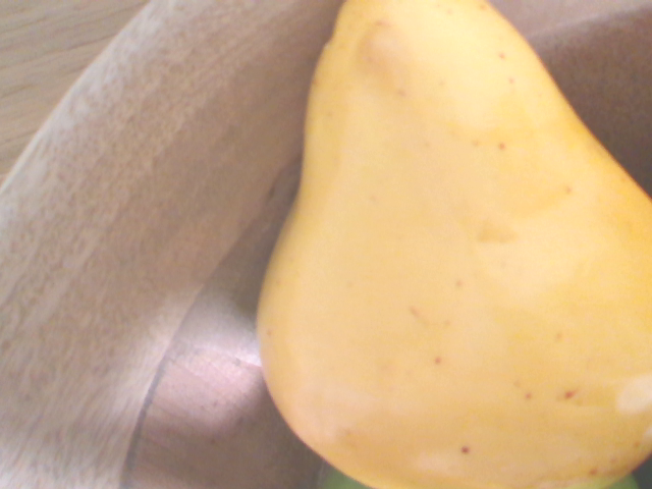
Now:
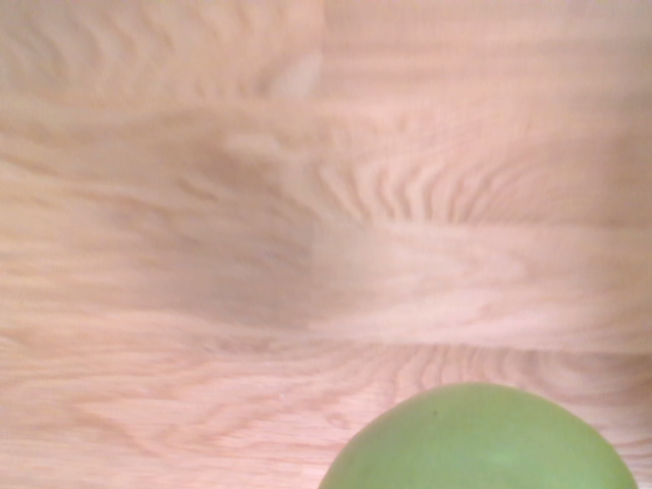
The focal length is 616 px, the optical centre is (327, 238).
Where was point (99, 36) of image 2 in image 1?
out of view
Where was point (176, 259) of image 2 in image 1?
out of view
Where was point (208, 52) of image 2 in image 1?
out of view
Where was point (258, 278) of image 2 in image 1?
out of view
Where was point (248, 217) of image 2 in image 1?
out of view
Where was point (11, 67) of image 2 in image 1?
out of view
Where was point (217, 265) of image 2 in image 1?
out of view
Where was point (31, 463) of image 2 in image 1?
out of view
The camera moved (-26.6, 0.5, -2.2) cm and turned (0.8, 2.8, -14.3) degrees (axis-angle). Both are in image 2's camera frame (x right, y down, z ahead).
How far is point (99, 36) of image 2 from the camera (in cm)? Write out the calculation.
Match in image 1: out of view, so can't triangulate
Depth by eye ~ 25.0 cm
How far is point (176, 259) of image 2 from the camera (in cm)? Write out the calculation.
Match in image 1: out of view, so can't triangulate
Depth by eye ~ 24.7 cm
